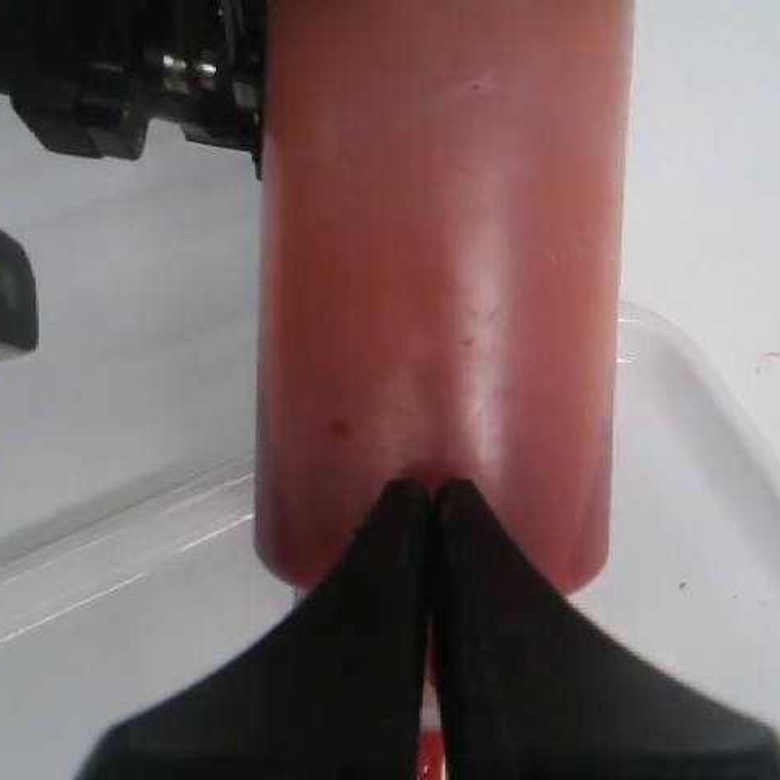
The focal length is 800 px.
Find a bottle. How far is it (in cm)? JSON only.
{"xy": [446, 134], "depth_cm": 11.9}
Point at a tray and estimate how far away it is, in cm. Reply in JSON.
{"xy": [723, 584], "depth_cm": 23.1}
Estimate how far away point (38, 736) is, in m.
0.21
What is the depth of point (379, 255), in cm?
12.2
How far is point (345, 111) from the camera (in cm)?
12.2
